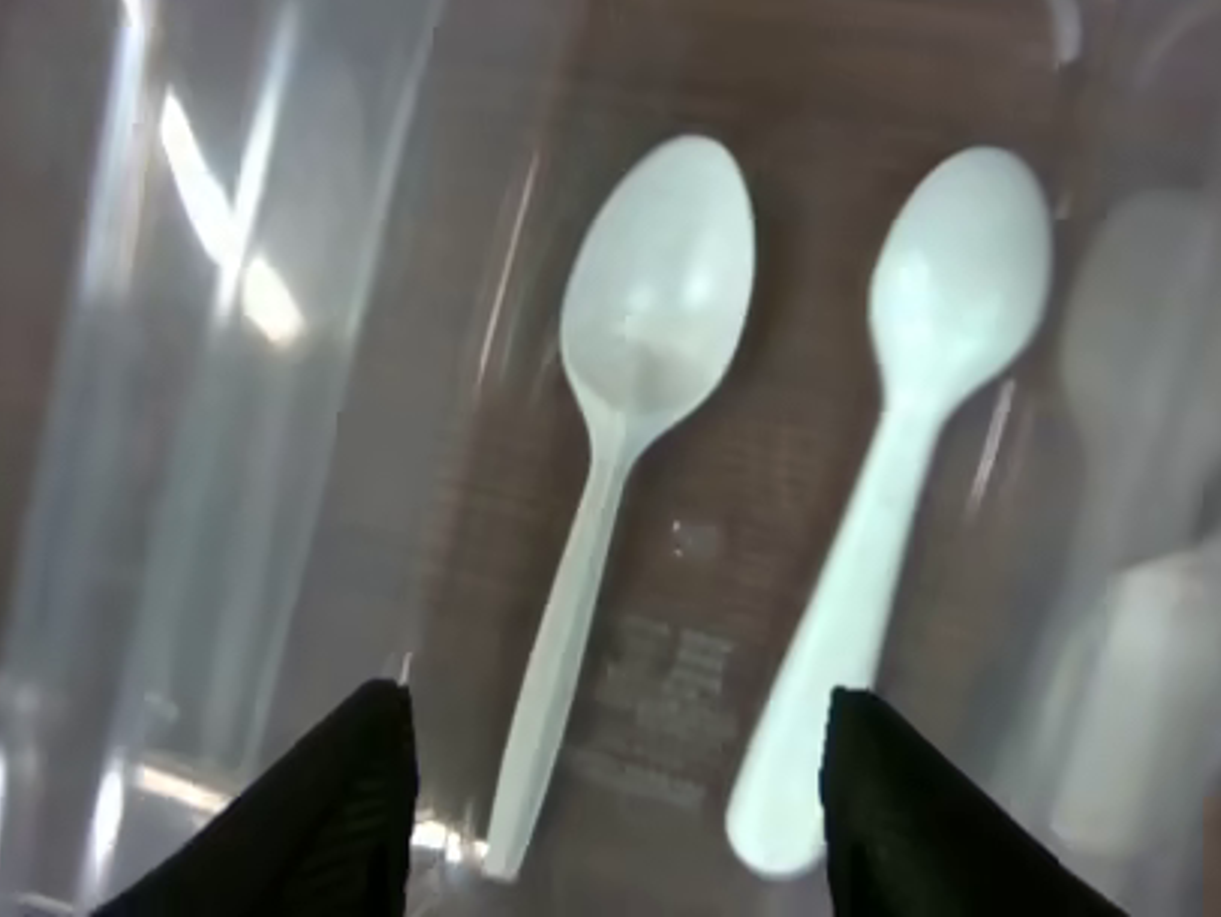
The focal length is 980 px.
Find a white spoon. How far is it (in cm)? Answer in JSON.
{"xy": [963, 275], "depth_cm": 19.4}
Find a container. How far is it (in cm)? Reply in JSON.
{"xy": [434, 16], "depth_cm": 22.2}
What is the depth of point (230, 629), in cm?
23.3
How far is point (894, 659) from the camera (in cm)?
21.1
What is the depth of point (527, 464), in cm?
22.1
